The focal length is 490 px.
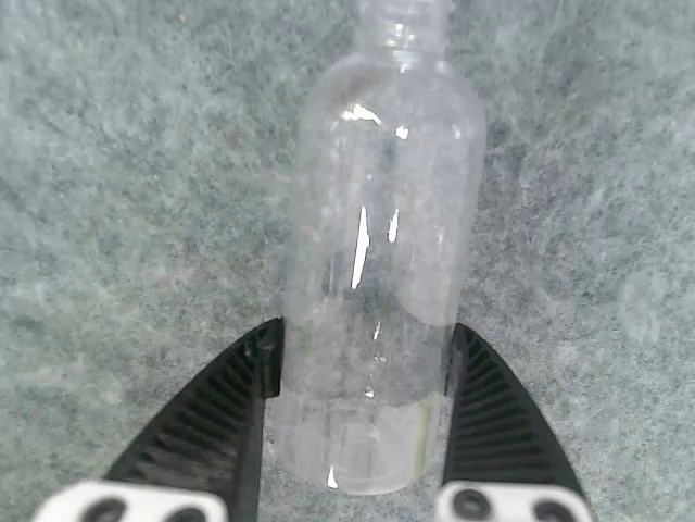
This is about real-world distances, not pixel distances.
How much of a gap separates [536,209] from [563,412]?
7.0cm

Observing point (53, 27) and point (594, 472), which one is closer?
point (53, 27)

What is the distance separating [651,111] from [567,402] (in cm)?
9.1

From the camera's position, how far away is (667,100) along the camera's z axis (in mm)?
136

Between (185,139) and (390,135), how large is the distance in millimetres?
50

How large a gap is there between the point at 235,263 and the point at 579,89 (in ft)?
0.336

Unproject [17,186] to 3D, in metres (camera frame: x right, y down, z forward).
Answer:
(-0.080, -0.018, 0.116)

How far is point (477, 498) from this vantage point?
0.076 meters

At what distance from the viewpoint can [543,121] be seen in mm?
132

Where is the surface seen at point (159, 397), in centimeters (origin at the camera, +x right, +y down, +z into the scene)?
(-5.5, 3.7, 13.6)

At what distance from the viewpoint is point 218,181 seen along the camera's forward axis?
0.401 ft

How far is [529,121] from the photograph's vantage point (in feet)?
0.430

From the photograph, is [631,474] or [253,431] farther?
[631,474]

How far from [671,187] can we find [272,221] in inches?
4.56

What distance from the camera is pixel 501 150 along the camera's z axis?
132mm

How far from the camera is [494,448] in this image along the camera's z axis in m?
0.089

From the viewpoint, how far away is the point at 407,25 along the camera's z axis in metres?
0.113

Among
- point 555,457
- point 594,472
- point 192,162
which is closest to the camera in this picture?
point 555,457

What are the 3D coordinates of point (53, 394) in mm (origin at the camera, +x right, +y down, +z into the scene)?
(-81, 35, 131)

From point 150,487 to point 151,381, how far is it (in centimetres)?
6.0

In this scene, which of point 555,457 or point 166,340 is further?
point 166,340

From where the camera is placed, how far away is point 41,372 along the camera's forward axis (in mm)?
128

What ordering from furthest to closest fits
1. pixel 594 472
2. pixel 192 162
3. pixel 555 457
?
pixel 594 472, pixel 192 162, pixel 555 457
